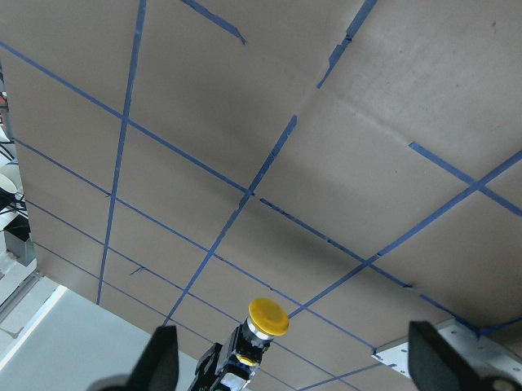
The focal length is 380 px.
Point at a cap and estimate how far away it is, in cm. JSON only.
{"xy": [267, 316], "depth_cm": 43.7}
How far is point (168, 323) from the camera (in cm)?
121.3
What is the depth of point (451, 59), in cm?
39.1
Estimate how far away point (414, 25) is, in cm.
38.2
